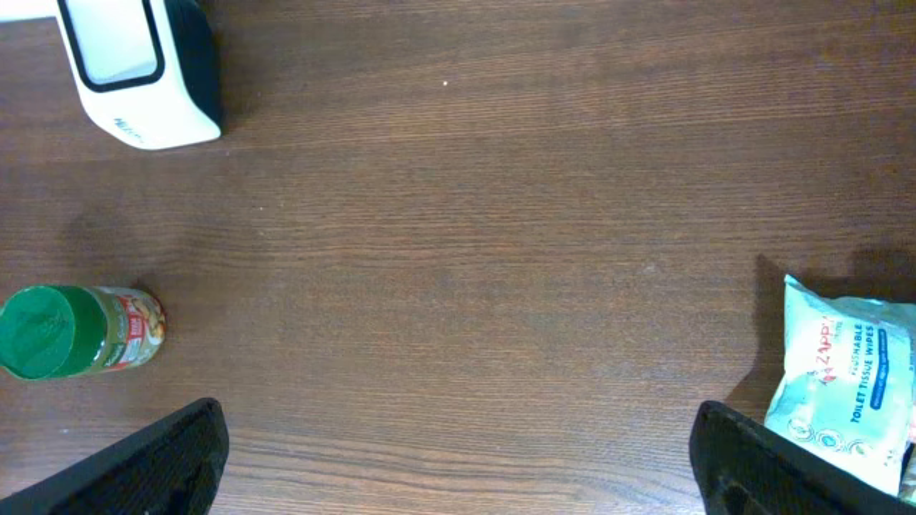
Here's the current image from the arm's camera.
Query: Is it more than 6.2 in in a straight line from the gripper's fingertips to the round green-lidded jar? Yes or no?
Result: Yes.
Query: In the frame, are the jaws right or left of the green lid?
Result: Right.
